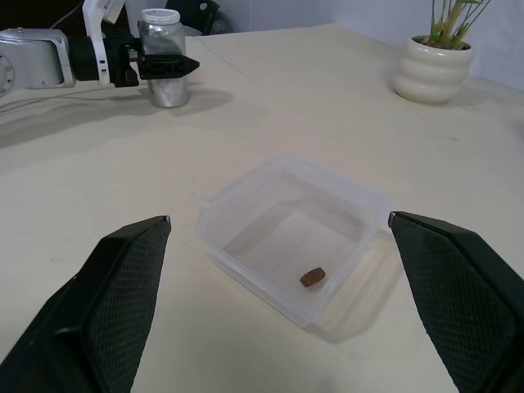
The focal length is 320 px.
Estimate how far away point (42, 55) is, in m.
0.35
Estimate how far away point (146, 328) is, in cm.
8.2
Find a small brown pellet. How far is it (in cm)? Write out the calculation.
Location: (312, 277)
Edge pixels: (301, 283), (324, 271)
Apparent span = sqrt((324 - 301)^2 + (283 - 271)^2) = 26 px
Real span: about 1.9 cm
Depth = focal length * real span / apparent span = 320 * 1.9 / 26 = 23.4 cm
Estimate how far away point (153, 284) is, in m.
0.09
